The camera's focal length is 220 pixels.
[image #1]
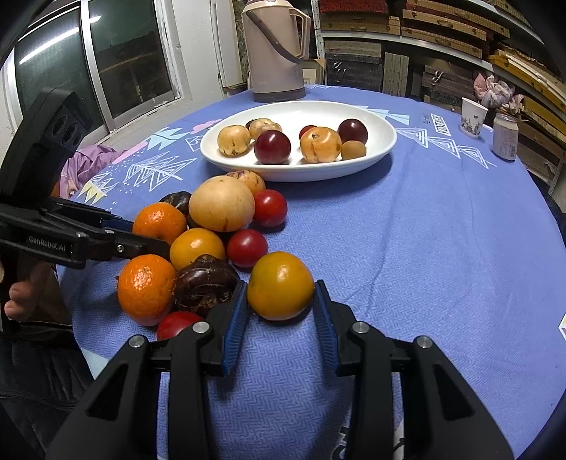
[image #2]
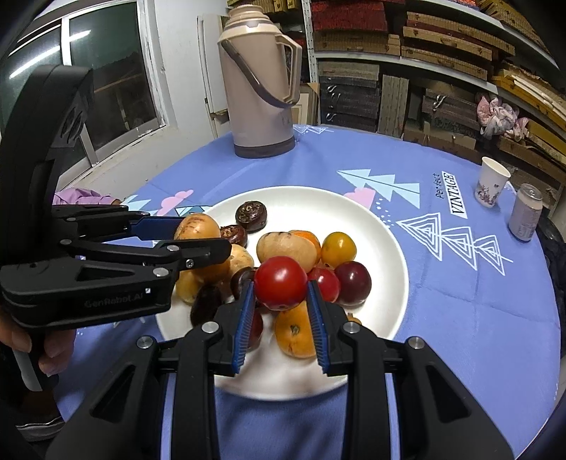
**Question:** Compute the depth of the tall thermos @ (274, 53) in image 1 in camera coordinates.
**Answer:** 42.0cm

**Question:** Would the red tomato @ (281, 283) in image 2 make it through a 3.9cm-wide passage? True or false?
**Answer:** true

